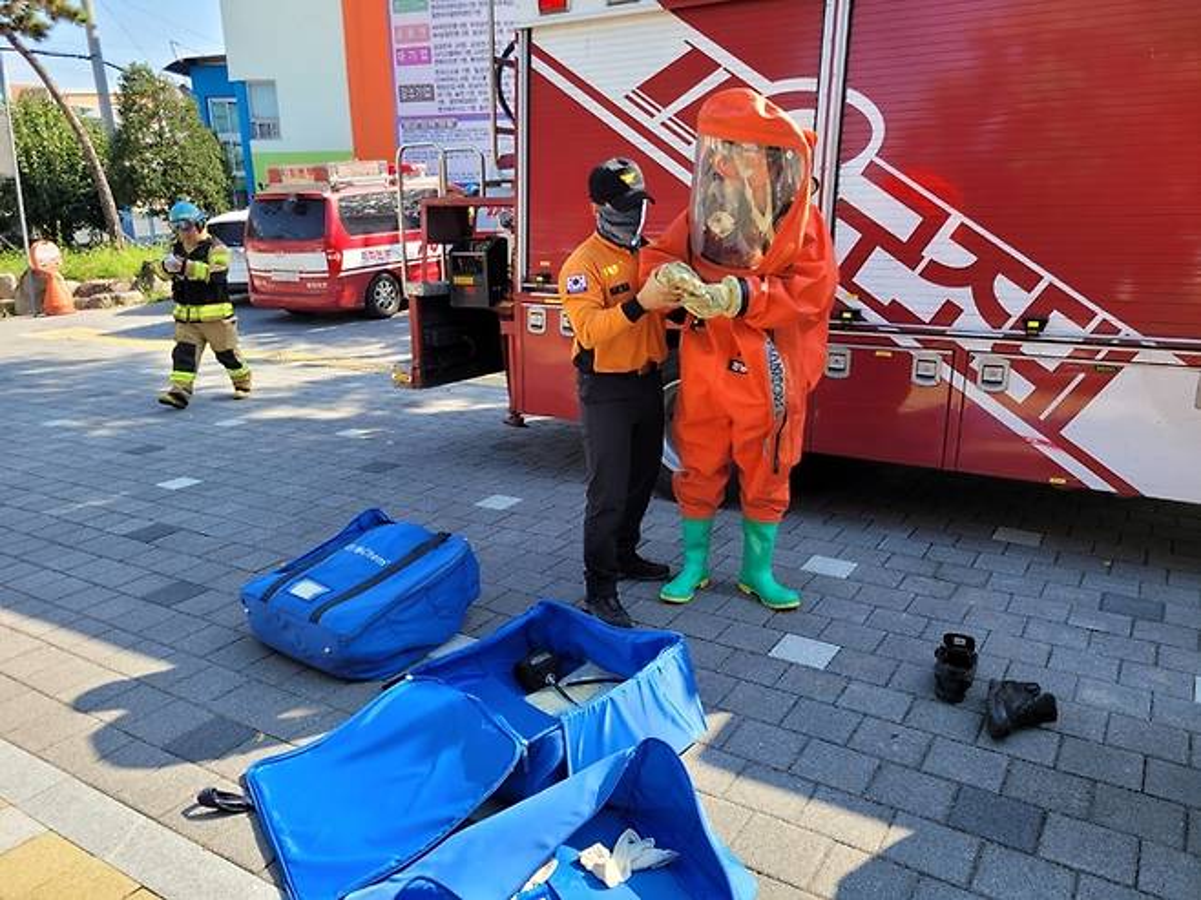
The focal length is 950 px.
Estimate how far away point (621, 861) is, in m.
2.418
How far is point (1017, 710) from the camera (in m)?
3.211
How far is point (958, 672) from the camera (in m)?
3.428
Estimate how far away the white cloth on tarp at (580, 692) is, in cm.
334.6
